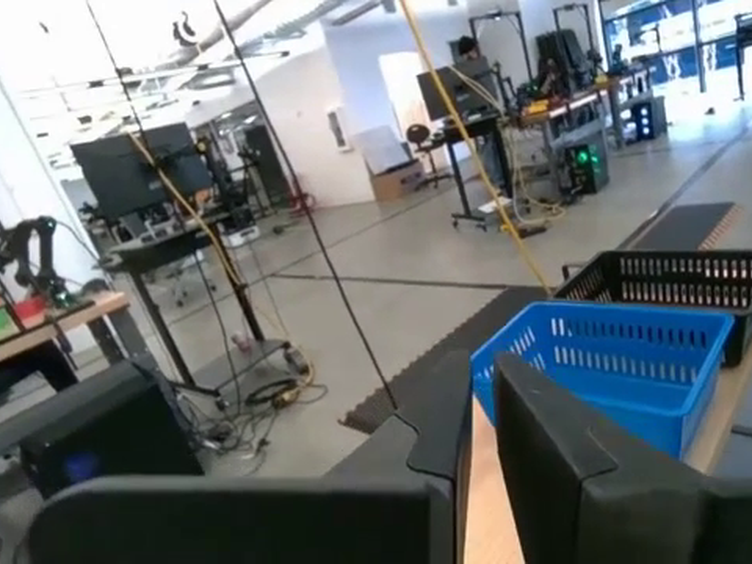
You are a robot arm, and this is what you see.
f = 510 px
[request] Ignoring the half of the frame that the part of the black basket at (718, 281) is in, which half remains to look at, left or right?
[reply] left
[request] Which way does the blue basket at (635, 354) travel if it's shoved outward, away from the photo's middle, left or right?
[reply] right
